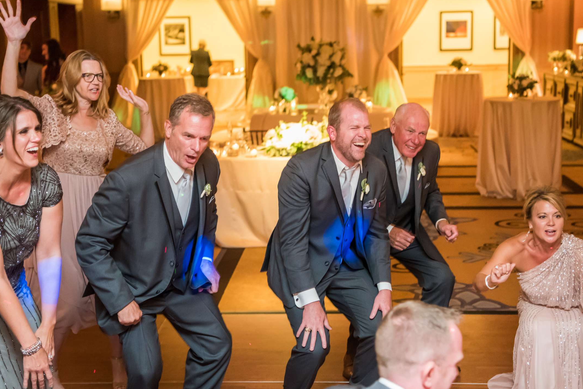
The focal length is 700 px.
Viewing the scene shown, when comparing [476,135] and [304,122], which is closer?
[304,122]

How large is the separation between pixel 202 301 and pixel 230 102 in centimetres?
1098

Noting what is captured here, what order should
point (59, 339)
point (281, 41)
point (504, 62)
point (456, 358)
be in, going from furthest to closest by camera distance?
1. point (504, 62)
2. point (281, 41)
3. point (59, 339)
4. point (456, 358)

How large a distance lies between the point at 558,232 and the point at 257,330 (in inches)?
70.4

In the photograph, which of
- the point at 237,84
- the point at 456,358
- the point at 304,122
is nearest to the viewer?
the point at 456,358

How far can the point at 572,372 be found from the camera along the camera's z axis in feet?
9.59

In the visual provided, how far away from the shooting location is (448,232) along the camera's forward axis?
330 cm

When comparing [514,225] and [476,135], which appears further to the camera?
[476,135]

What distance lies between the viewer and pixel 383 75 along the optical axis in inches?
421

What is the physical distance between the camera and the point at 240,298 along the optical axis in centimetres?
451

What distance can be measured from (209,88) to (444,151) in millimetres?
5188

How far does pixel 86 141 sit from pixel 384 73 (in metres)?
8.03

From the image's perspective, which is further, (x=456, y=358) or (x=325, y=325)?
(x=325, y=325)

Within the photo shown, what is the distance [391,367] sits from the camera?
1.50 m

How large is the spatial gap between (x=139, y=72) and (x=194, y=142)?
10.3m

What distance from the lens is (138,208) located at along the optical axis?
257 centimetres

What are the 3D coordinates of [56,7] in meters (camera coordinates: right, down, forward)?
(-3.59, -2.85, 10.73)

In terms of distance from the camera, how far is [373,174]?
9.66 ft

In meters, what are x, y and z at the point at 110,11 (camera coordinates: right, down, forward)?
(-3.05, -3.07, 11.82)

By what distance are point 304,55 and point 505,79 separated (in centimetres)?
1025

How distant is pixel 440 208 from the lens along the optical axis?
3.61m

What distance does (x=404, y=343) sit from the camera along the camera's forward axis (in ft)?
4.91

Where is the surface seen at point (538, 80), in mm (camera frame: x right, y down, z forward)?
(3918, -1809, 11170)
